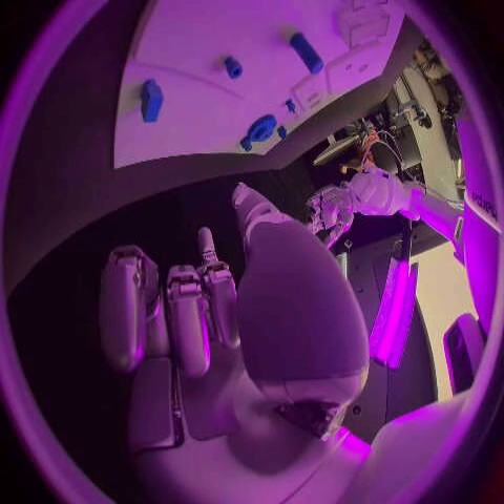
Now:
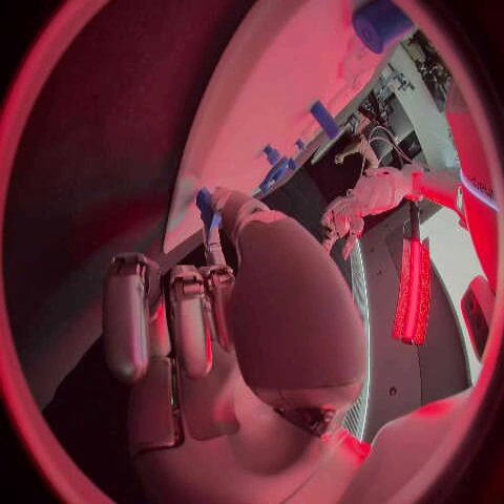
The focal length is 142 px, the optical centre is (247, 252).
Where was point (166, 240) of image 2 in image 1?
[116, 151]
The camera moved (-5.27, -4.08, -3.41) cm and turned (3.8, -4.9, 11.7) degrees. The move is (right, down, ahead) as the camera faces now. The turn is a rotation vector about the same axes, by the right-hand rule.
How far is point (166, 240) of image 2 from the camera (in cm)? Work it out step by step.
Same point in image 1: (116, 151)
Lens distortion: too large to triangulate
Depth ≈ 15.1 cm
